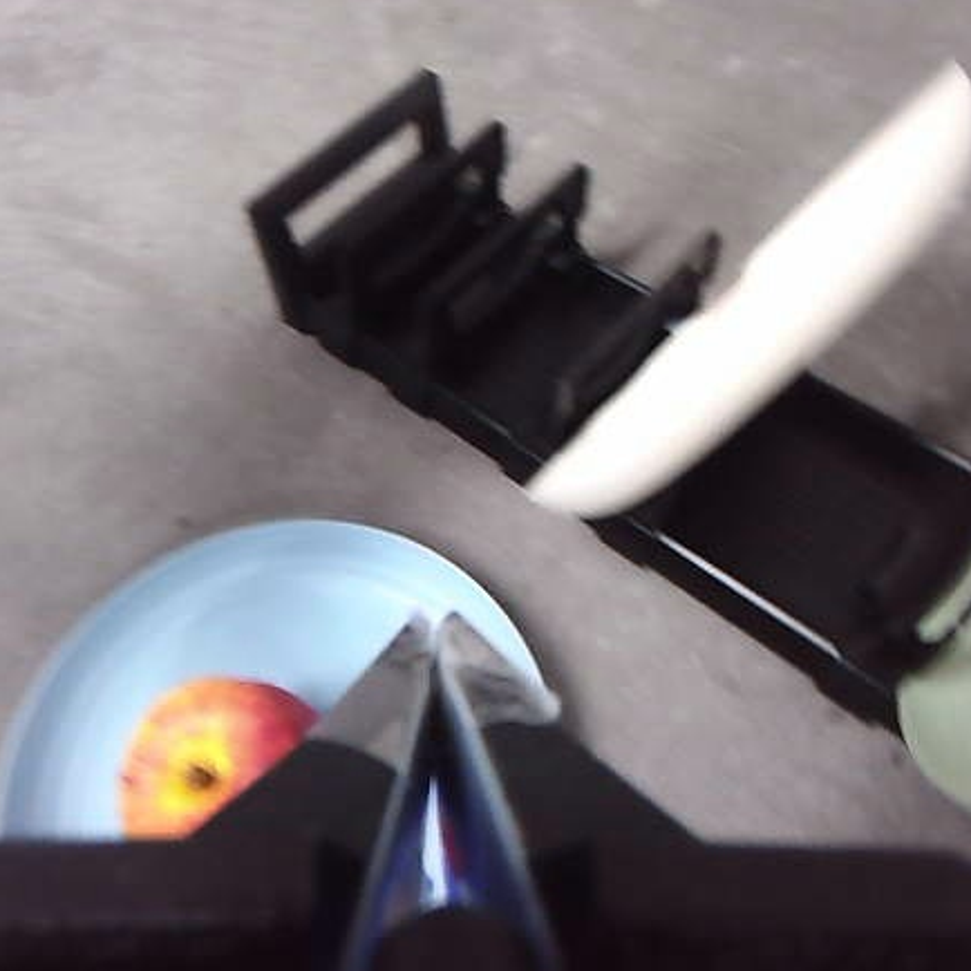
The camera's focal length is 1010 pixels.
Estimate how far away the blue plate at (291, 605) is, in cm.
37.2
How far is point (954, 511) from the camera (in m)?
0.394
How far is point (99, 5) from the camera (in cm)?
68.3
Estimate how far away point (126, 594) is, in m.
0.401
